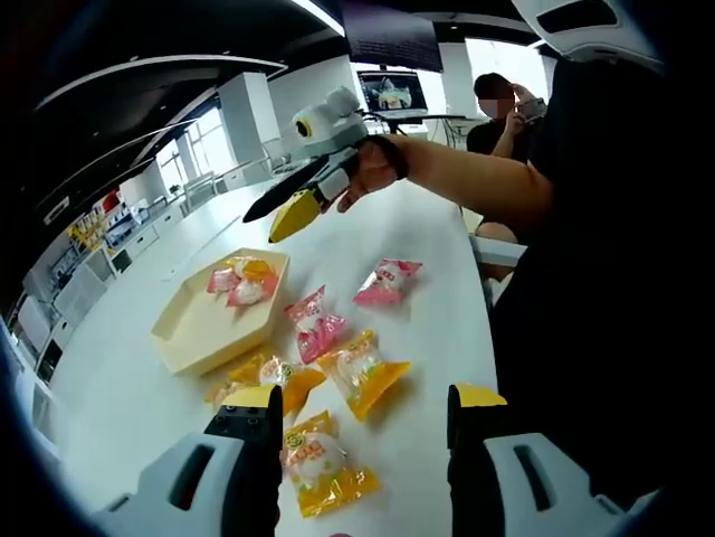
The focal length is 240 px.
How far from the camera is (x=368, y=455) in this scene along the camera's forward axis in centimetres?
11.9

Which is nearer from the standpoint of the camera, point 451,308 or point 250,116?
point 451,308

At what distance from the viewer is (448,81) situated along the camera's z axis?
115.80 inches

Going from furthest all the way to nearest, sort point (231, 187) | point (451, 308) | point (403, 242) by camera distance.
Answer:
point (231, 187), point (403, 242), point (451, 308)

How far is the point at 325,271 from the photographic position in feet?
0.961

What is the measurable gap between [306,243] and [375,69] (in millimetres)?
964

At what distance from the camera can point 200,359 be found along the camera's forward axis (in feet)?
0.529

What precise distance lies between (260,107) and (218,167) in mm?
1795

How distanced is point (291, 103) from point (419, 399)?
16.031 ft

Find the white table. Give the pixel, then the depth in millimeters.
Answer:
(430,224), 345 millimeters

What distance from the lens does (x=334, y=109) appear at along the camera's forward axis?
8.46 inches

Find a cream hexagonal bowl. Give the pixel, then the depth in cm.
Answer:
[192,327], 24.0 cm

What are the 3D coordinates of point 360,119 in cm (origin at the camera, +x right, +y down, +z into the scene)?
(-0.6, -18.0, 23.4)

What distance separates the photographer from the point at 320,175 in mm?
215

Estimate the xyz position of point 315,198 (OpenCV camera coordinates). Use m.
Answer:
(-0.046, -0.069, 0.206)

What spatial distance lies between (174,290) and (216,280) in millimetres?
166

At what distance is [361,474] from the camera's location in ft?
0.339

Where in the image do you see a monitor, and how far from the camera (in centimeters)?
[391,90], 82.9 centimeters

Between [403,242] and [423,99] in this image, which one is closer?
[403,242]

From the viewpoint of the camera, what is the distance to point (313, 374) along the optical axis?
0.173 meters
